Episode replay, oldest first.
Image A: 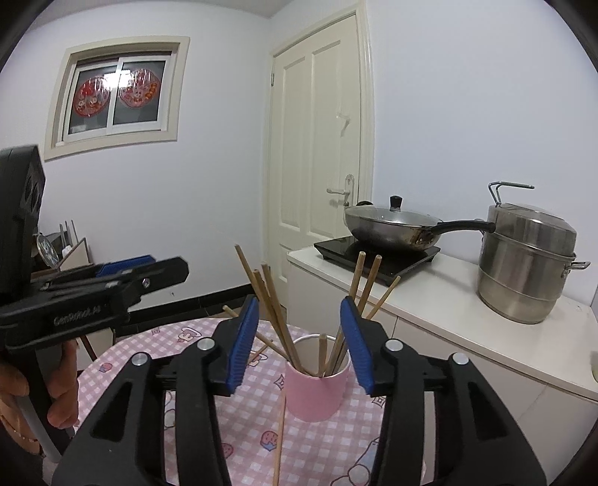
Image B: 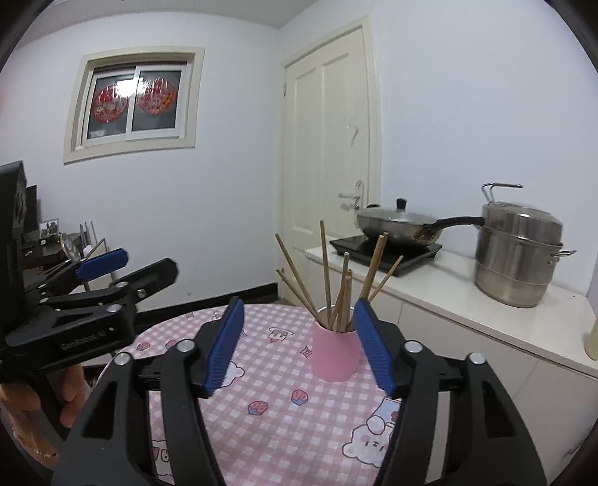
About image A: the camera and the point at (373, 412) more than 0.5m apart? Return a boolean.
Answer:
False
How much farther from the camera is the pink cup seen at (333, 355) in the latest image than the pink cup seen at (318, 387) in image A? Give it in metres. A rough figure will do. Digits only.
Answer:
0.09
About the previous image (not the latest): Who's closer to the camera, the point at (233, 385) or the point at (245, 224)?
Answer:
point at (233, 385)
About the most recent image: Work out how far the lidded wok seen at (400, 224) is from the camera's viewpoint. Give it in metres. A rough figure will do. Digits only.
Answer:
0.61
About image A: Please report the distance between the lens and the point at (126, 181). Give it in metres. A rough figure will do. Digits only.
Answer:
1.17
